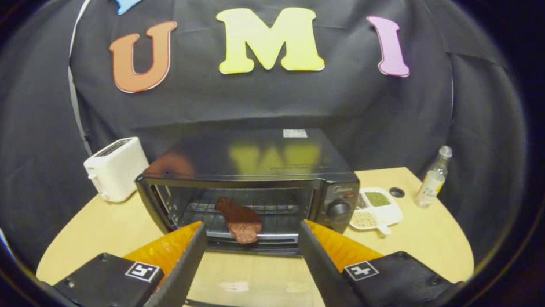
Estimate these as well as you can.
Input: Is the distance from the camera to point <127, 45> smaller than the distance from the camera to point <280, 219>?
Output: nope
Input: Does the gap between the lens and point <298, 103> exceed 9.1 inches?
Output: yep
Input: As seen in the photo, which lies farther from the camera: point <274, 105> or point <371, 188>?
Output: point <274, 105>
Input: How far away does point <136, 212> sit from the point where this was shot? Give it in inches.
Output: 14.3
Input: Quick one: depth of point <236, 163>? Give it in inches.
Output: 10.4
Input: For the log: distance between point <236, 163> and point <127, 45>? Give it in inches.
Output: 27.1
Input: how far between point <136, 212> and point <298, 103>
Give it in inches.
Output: 23.3
